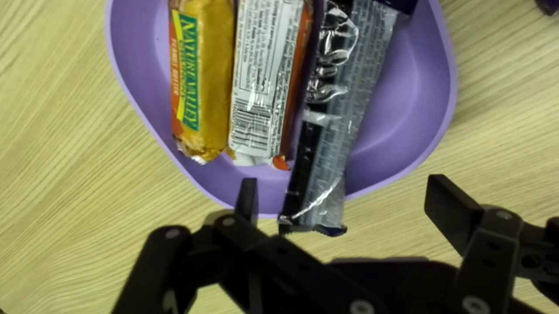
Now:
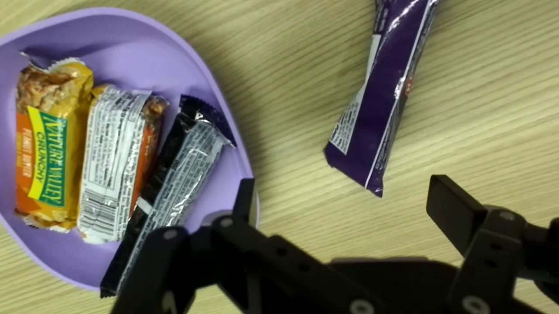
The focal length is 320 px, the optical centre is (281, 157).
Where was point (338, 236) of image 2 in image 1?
out of view
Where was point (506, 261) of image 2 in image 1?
on the gripper
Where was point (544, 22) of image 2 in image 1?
out of view
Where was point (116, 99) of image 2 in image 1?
out of view
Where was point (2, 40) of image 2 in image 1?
out of view
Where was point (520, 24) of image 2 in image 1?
out of view
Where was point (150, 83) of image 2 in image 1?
out of view
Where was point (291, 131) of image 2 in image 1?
out of view
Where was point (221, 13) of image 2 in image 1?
out of view
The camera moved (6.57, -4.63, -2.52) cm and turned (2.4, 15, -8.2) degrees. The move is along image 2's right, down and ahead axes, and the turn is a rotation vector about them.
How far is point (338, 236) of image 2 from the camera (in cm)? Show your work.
In image 1: out of view, so can't triangulate
Depth ≈ 24.9 cm
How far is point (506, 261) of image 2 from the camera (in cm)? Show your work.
In image 1: it moves with the camera, so can't triangulate
Depth ≈ 8.8 cm
